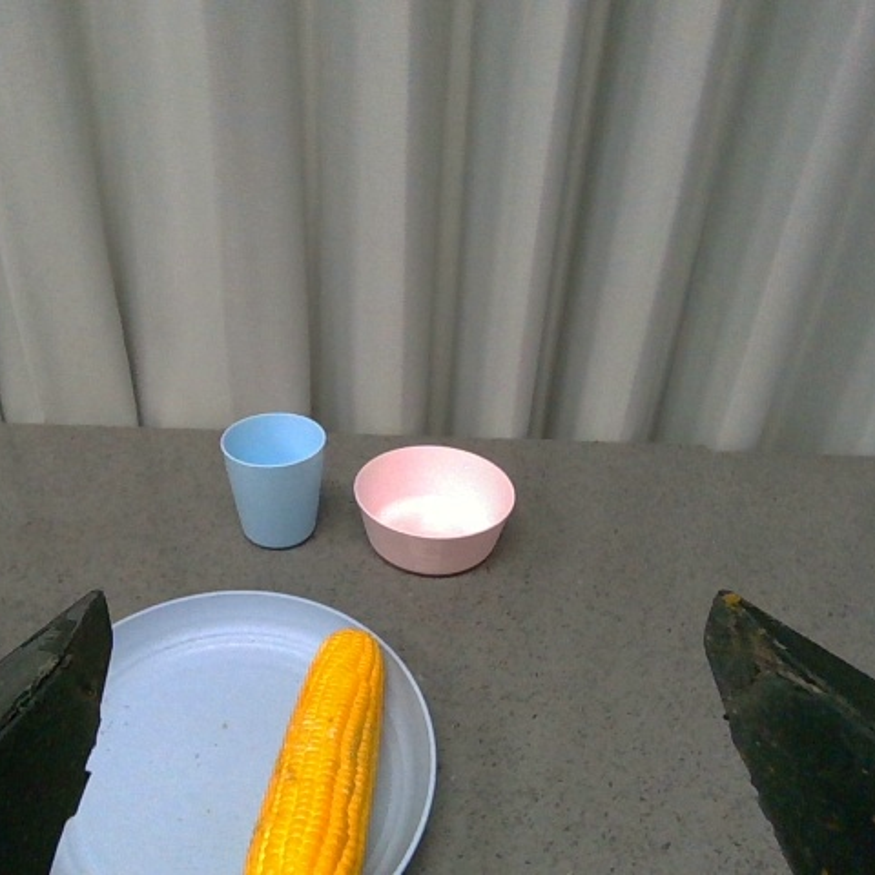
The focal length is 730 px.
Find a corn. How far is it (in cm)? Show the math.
Position in the image: (325, 751)
Edge pixels: (281, 747), (378, 764)
Size in pixels = √((378 - 281)² + (764 - 747)²) = 98 px
True size ≈ 4.8 cm
Distance = focal length · true size / size in pixels = 730 · 4.8 / 98 = 35.8 cm
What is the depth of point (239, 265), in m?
0.626
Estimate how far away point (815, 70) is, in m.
0.541
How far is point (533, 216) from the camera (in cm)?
60.3
